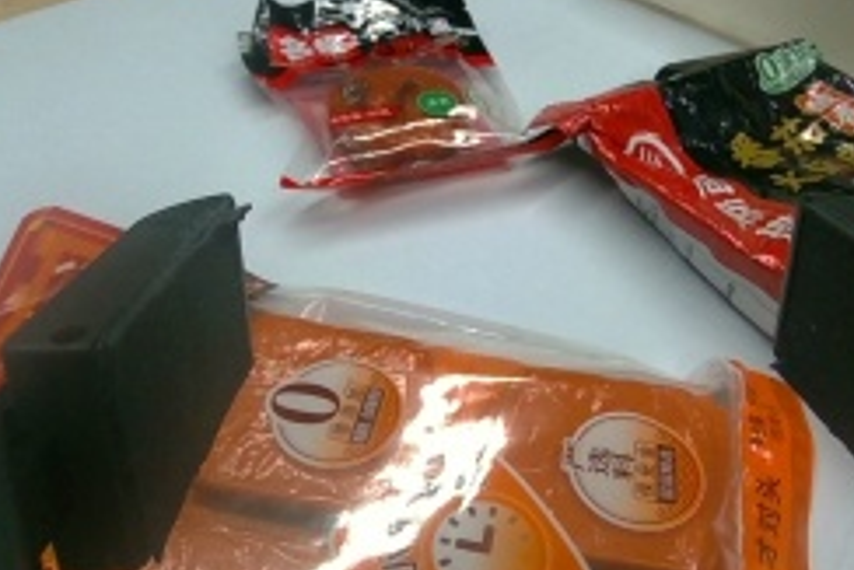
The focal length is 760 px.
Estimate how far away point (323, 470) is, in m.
0.191
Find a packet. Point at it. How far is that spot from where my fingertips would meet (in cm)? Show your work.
Where the fingertips would meet: at (502, 236), depth ≈ 10.8 cm
Packet: at (372, 61), depth ≈ 34.9 cm
Ahead = object depth − fingertip depth = 34.9 − 10.8 = 24.1 cm
Right of the fingertips ≈ -4.9 cm
Down from the fingertips ≈ -9.1 cm
Total distance = √(ahead² + right² + down²) = √(24.1² + (-4.9)² + (-9.1)²) = 26.2 cm
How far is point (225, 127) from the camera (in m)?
0.331
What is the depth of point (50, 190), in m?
0.295
